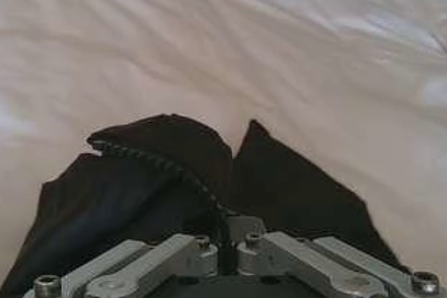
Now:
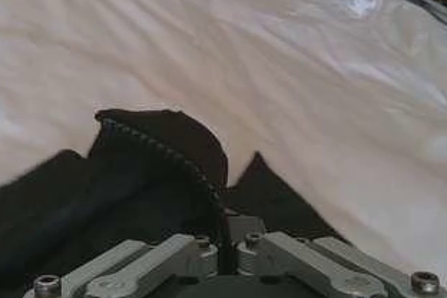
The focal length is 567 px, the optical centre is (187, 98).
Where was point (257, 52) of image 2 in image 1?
[247, 21]
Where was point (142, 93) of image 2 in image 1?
[141, 78]
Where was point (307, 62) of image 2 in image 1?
[297, 24]
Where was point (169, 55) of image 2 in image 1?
[162, 35]
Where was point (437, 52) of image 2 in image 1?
out of view
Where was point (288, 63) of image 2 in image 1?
[279, 28]
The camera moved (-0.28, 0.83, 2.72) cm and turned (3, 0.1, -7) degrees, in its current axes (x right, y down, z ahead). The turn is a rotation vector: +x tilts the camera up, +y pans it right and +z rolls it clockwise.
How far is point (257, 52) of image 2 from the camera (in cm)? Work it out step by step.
Match in image 1: (247, 21)
Lens distortion: small
Corrected for the turn = (247, 21) rotated by (-3, -0.1, 7) degrees = (253, 59)
Parallax in y = 59 - 52 = 7 px, too small to triangulate
Depth ≈ 91.0 cm
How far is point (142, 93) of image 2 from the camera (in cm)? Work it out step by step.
Match in image 1: (141, 78)
Lens distortion: small
Corrected for the turn = (141, 78) rotated by (-3, -0.1, 7) degrees = (141, 102)
Parallax in y = 102 - 93 = 9 px, too small to triangulate
Depth ≈ 61.0 cm
